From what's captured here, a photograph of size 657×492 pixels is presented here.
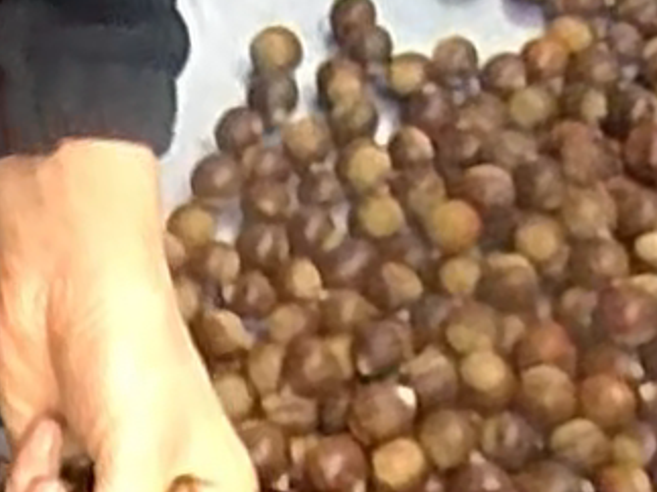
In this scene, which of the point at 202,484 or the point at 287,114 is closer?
the point at 202,484

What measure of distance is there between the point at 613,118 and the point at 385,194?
10.8 cm

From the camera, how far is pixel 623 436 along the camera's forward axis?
1.859ft

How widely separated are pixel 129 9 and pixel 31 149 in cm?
5.5

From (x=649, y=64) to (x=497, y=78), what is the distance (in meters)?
0.07

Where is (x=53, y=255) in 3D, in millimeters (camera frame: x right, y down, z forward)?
(-86, 3, 454)

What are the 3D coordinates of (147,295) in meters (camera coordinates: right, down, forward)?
(-0.056, 0.015, 0.453)

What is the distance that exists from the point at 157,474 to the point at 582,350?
220 mm

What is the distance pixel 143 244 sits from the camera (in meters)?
0.46

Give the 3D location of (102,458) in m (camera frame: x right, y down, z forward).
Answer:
(-0.067, 0.064, 0.435)

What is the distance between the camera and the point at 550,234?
24.10 inches

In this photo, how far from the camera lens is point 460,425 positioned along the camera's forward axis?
562 millimetres

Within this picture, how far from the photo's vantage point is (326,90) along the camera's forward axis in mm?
668

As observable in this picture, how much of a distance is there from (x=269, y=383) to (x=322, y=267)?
0.198 feet

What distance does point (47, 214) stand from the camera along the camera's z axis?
0.46 m

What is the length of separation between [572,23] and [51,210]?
32.6 cm

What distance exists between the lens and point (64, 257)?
45.3 centimetres

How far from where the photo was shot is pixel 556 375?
0.57 meters

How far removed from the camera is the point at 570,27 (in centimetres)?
69.9
